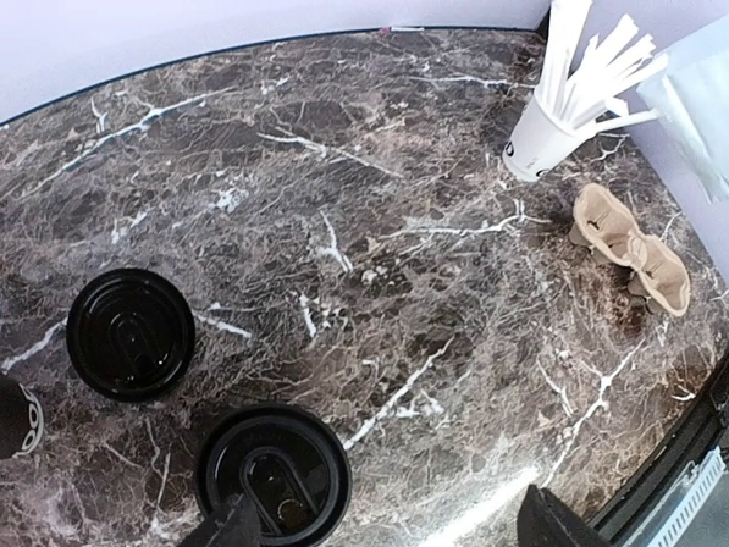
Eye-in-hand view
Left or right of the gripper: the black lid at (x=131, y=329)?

left

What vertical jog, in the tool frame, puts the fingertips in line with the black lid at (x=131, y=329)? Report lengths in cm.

3.6 centimeters down

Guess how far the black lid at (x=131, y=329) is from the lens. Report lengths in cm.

25.0 centimeters

